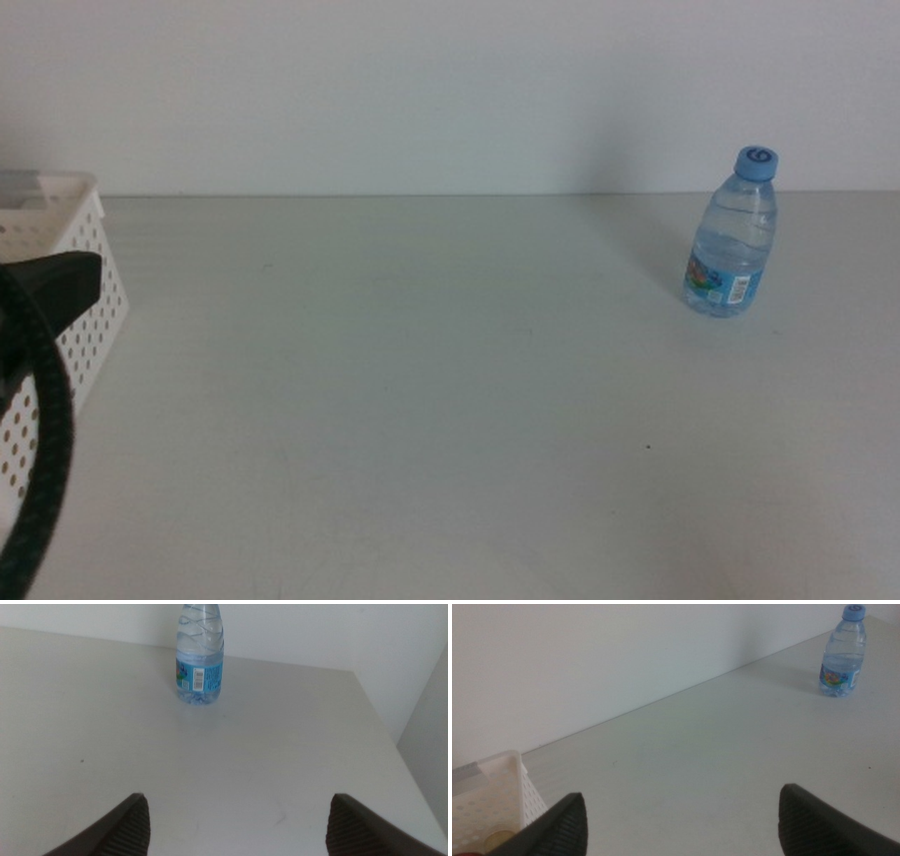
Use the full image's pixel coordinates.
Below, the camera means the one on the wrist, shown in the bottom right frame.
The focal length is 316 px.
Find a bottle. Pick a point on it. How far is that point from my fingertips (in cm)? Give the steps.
Where the fingertips would meet: pixel (689, 807), depth ≈ 11.9 cm
Bottle: pixel (843, 653), depth ≈ 54.4 cm
Forward = object depth - fingertip depth = 54.4 - 11.9 = 42.5 cm
Right of the fingertips ≈ 27.7 cm
Down from the fingertips ≈ -16.2 cm
Straight-line distance = √(forward² + right² + down²) = √(42.5² + 27.7² + (-16.2)²) = 53.3 cm
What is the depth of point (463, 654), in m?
0.476
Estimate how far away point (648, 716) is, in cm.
64.8
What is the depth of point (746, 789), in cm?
48.7
